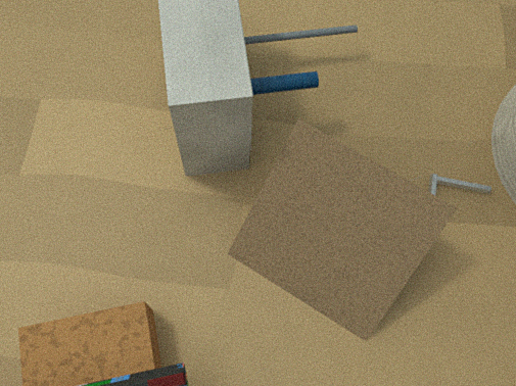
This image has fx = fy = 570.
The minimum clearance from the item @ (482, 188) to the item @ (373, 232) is 2 cm.
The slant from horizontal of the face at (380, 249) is 38 degrees.
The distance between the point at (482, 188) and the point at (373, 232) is 8 cm.
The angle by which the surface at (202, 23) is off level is 0 degrees.
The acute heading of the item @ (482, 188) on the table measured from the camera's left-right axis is 12 degrees.
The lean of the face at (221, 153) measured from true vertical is 0 degrees.
